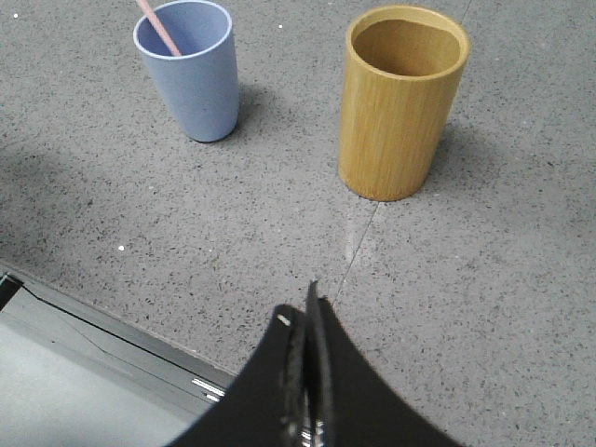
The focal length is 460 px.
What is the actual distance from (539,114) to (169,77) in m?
0.344

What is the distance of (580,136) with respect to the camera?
0.427m

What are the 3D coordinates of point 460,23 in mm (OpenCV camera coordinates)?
(191, -218, 533)

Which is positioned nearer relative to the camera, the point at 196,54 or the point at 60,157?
the point at 196,54

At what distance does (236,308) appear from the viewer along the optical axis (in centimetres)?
34.1

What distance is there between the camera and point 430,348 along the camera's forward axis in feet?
1.048

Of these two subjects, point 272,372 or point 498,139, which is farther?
point 498,139

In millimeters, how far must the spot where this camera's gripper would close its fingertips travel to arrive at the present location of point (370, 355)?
218

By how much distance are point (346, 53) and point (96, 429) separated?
104.8 cm

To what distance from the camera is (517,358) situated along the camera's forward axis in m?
0.313

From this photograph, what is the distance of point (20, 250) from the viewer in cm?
37.8

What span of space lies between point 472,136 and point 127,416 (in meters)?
0.976

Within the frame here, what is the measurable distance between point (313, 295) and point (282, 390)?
0.043 meters

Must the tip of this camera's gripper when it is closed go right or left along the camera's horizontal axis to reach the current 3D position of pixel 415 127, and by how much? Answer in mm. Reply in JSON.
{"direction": "right", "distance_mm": 81}

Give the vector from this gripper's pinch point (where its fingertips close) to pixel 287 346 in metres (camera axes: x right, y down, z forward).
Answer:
(-0.005, -0.006, -0.026)

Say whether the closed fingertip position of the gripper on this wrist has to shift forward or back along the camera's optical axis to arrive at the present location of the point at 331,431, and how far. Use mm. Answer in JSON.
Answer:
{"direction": "back", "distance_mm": 53}

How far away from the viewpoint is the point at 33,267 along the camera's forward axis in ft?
1.207

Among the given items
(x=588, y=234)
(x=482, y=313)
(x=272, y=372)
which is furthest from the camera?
(x=588, y=234)

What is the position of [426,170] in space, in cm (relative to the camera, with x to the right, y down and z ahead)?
(10.8, -3.4, 37.8)

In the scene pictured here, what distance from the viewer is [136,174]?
0.419 m

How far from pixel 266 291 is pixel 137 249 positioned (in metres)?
0.114

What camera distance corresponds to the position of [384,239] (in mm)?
371

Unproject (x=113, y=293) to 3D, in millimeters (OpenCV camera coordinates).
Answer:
(-139, 62, 352)

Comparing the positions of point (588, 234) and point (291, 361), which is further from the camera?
point (588, 234)

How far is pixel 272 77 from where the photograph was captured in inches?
19.31

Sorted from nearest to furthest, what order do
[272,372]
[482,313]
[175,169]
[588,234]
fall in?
[272,372], [482,313], [588,234], [175,169]

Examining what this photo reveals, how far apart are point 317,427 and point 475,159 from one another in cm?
37.2
